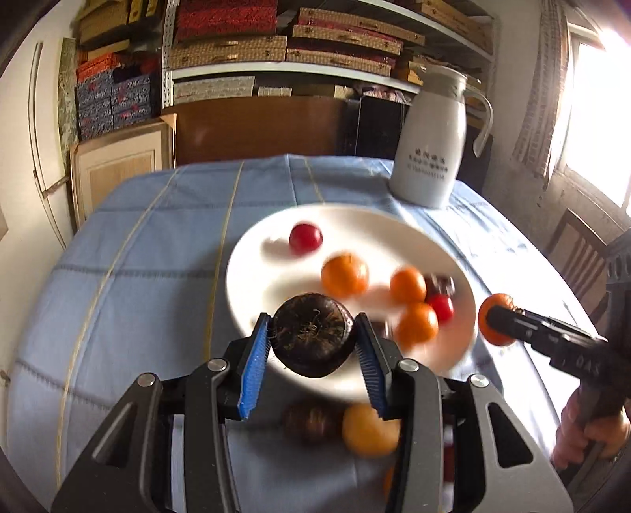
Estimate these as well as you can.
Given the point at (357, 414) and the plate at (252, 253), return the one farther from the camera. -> It would be the plate at (252, 253).
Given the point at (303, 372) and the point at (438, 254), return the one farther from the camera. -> It would be the point at (438, 254).
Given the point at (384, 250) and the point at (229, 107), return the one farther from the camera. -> It would be the point at (229, 107).
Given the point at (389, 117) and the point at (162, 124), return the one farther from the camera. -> It would be the point at (389, 117).
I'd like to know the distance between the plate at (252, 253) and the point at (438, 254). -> It's about 8.9 inches.
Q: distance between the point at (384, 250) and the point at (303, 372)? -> I get 9.4 inches.
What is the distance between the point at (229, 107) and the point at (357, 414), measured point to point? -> roughly 46.8 inches
